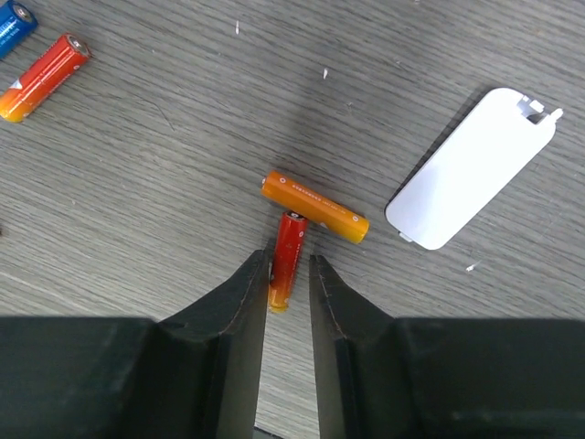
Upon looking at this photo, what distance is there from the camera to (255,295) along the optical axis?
9.9cm

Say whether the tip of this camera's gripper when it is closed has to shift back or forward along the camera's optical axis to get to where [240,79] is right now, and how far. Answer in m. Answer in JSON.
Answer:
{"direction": "back", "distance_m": 0.020}

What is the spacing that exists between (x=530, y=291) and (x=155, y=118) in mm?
164

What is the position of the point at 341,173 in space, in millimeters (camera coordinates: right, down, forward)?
(18, -17, 136)

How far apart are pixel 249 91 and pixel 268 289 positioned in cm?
7.5

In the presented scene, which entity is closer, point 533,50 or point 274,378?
point 533,50

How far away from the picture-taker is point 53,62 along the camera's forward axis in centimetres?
12.7

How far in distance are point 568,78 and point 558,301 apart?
0.085 meters

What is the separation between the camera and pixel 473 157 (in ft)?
0.404

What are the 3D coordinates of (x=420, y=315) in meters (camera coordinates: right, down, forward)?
(0.054, 0.041, 0.152)

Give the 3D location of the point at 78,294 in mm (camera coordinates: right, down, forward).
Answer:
(-105, 37, 172)

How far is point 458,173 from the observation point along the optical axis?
12.7cm

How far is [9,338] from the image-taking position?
0.033m

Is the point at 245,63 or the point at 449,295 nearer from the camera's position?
the point at 245,63

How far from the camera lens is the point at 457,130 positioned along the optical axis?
0.397 feet

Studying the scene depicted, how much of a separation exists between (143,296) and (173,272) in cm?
2.2

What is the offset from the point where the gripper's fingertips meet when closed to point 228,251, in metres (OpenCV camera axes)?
(-0.025, -0.004, 0.004)

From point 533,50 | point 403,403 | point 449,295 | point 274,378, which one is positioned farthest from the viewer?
point 274,378

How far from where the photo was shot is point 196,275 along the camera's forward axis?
0.160 m

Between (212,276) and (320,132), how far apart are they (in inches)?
3.08

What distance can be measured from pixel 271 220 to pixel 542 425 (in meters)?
0.122

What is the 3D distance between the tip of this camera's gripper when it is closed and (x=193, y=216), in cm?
4.4

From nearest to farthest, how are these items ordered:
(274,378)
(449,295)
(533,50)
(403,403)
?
(403,403) < (533,50) < (449,295) < (274,378)

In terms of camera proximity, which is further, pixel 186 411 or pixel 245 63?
pixel 245 63

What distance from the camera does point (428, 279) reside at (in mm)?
146

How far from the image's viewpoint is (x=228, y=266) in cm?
15.6

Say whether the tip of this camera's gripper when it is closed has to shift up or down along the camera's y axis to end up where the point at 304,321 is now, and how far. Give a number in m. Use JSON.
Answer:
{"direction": "down", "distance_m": 0.028}
